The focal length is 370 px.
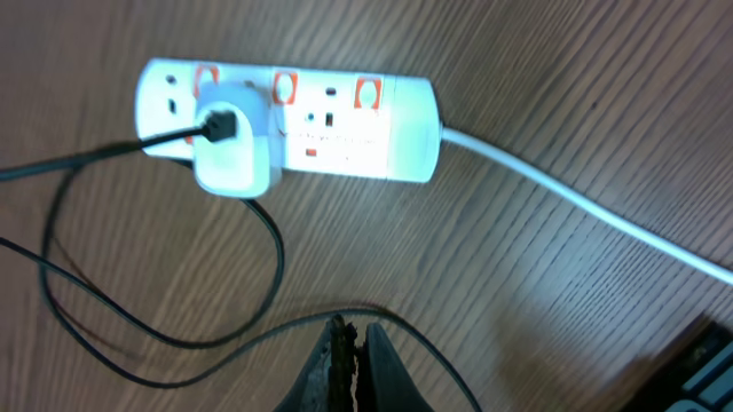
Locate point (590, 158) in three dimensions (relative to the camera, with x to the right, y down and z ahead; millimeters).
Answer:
(154, -31, 250)

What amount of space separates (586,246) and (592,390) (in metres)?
0.128

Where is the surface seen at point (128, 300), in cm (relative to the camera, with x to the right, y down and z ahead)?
(-20.8, 8.5, 32.7)

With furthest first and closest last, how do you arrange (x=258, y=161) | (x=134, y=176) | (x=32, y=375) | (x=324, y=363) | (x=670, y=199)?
(x=32, y=375) > (x=134, y=176) > (x=670, y=199) > (x=258, y=161) > (x=324, y=363)

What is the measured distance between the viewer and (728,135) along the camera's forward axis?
0.777 feet

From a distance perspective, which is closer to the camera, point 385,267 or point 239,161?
point 239,161

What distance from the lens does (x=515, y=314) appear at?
11.34 inches

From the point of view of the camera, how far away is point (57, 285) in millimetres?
332

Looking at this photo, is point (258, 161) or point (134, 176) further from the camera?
point (134, 176)

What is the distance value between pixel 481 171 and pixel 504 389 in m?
0.188

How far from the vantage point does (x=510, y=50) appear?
0.239m

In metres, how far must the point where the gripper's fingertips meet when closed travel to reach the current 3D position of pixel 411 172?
0.160

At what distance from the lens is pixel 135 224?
306mm

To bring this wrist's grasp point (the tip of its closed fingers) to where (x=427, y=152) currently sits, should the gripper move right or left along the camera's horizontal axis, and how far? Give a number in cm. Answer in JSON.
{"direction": "right", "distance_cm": 4.1}

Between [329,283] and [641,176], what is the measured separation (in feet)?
0.776

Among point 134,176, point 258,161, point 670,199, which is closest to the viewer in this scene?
point 258,161

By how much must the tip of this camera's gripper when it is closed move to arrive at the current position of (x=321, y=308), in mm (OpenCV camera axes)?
(-35, 51, 212)

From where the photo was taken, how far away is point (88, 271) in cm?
32.4

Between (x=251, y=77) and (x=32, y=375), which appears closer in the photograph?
(x=251, y=77)

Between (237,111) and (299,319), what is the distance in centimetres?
17.6

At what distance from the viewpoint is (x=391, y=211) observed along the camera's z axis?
277 millimetres

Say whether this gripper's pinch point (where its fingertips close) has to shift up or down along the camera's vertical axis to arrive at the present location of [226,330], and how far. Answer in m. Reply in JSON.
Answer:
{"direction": "down", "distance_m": 0.075}

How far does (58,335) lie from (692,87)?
54.6cm

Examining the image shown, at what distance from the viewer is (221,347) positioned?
0.329 m

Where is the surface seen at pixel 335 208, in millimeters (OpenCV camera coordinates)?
(-21, 3, 282)

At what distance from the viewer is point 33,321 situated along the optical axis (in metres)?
0.347

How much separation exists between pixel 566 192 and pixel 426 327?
0.483 ft
